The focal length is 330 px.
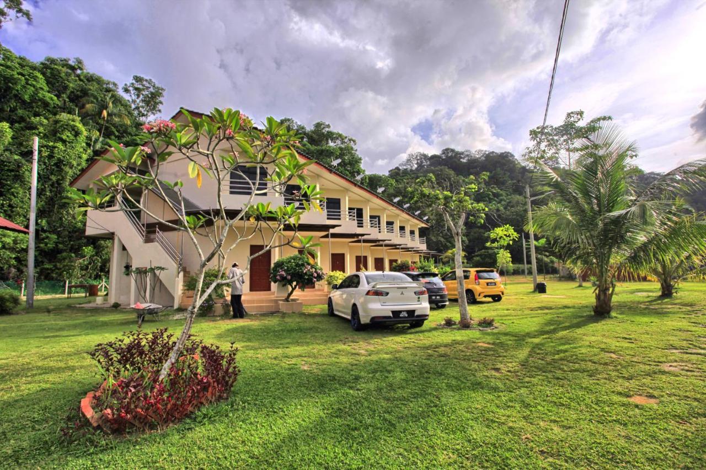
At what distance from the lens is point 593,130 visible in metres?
8.97

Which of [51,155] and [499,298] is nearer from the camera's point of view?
[499,298]

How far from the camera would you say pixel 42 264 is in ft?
80.2

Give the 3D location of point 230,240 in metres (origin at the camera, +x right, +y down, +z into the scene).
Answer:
(-5.34, 0.24, 14.59)

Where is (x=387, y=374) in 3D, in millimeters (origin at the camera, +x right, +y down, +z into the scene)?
(470, 1902, 4547)

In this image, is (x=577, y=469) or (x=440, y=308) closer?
(x=577, y=469)

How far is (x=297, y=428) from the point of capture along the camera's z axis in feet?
10.0

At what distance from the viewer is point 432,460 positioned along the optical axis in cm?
253

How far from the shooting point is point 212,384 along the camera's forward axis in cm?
351

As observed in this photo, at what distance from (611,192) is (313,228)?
10795 millimetres

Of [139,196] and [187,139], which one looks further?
[139,196]

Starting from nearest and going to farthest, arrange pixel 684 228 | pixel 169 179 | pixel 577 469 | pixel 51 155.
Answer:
pixel 577 469, pixel 684 228, pixel 169 179, pixel 51 155

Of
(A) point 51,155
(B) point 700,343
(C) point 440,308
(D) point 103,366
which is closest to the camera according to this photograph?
(D) point 103,366

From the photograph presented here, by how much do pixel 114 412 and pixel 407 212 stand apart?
26381 millimetres

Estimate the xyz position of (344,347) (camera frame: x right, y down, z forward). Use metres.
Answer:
(-0.16, 2.10, 6.19)

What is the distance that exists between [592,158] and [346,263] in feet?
47.2

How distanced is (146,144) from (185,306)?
829 centimetres

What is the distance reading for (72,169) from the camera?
25.4m

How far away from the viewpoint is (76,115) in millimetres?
27734

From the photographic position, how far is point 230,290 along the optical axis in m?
11.8

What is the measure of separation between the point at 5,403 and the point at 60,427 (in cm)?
130

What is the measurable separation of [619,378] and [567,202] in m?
6.35

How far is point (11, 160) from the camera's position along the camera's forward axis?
21.4 m
